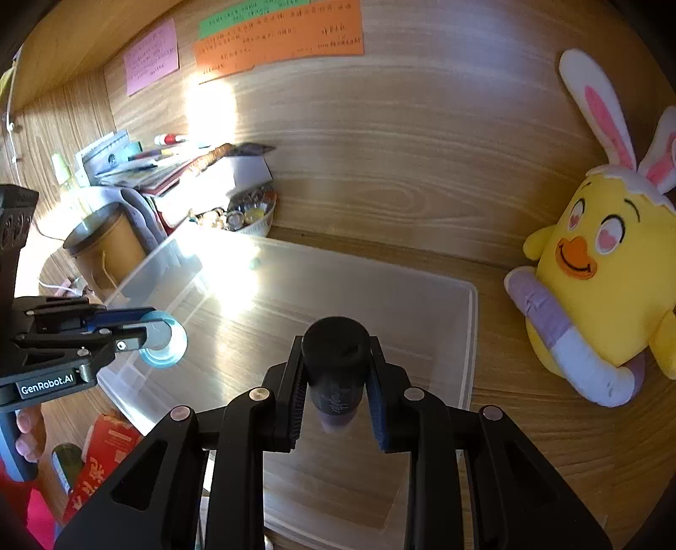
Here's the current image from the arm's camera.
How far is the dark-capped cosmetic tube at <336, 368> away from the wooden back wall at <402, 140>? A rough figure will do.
Measured in 3D, the distance from the dark-capped cosmetic tube at <336, 368> to the wooden back wall at <402, 140> is 218 millimeters.
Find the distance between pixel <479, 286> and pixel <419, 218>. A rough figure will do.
The straight-line distance between pixel <479, 286> and pixel <419, 218> is 99 millimeters.
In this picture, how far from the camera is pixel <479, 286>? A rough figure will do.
The distance from the camera to pixel <479, 286> is 246 millimeters.
